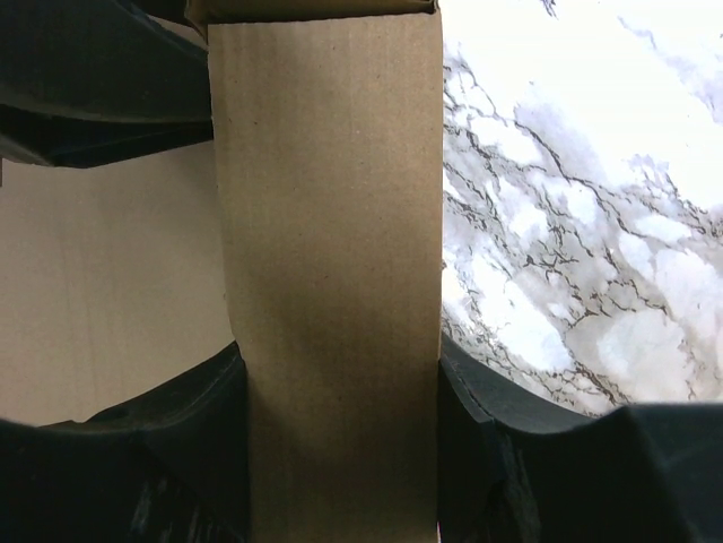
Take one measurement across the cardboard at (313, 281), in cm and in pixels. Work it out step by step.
Physical span ≈ 4.9 cm
Opposite edges: (226, 285), (440, 277)
Span in pixels = √((440 - 226)² + (285 - 277)²) = 214 px
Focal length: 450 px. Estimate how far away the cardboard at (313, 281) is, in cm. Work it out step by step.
Depth = focal length × physical span / span in pixels = 450 × 4.9 / 214 = 10.3 cm
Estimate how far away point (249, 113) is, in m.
0.094
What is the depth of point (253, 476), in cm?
11.0
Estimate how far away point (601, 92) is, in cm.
19.5
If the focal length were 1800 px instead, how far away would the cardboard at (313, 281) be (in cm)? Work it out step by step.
Depth = focal length × physical span / span in pixels = 1800 × 4.9 / 214 = 41.2 cm
